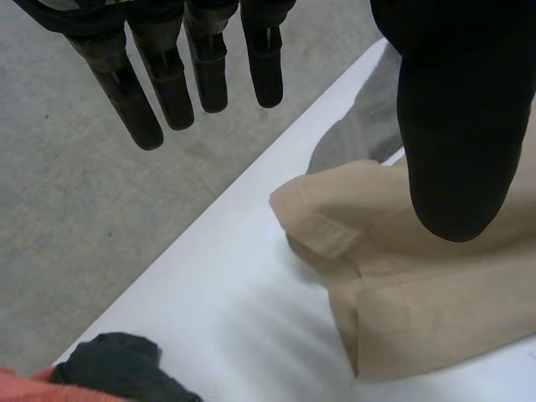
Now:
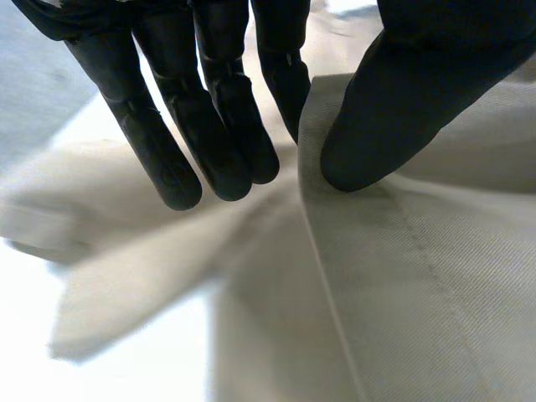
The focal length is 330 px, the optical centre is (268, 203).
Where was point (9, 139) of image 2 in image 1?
[219, 162]
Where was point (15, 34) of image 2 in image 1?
[234, 76]
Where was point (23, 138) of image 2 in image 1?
[228, 161]
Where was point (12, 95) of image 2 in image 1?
[225, 125]
